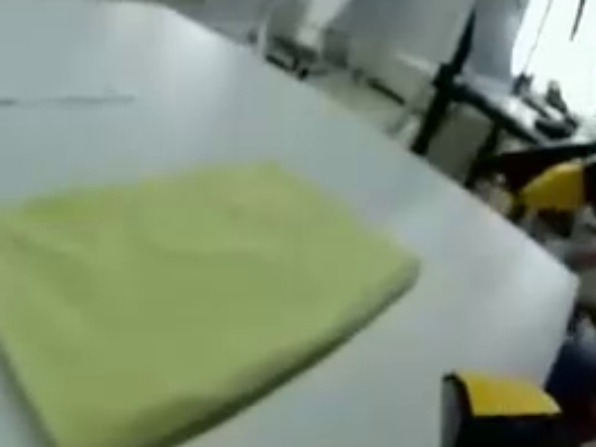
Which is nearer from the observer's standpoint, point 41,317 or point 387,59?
point 41,317

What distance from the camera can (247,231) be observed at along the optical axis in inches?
16.43

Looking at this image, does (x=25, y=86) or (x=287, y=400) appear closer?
(x=287, y=400)

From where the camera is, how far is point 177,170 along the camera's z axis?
1.500ft

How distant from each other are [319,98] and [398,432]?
73.0 cm

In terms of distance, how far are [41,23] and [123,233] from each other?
0.618 metres

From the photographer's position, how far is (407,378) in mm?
344

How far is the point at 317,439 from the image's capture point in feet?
0.877

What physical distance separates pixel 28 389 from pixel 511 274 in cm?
55.9

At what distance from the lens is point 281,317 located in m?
0.341

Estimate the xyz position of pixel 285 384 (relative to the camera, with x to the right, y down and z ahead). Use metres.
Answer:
(-0.004, 0.102, 0.294)

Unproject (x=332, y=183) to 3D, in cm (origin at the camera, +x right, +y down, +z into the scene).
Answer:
(4.3, -4.7, 58.0)

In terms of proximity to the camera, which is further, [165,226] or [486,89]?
[486,89]

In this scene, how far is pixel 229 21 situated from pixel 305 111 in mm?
2072

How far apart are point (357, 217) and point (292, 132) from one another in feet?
0.694

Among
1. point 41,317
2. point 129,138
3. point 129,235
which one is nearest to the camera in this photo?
point 41,317

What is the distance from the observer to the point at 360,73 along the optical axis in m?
4.899

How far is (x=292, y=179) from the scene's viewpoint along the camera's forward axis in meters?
0.542

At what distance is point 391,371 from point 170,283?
0.177m

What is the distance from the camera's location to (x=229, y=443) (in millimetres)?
241

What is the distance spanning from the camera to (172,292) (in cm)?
31.7

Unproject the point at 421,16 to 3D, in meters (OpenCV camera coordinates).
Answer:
(1.426, -2.105, 4.678)

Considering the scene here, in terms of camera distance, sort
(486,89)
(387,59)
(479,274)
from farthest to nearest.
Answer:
1. (387,59)
2. (486,89)
3. (479,274)
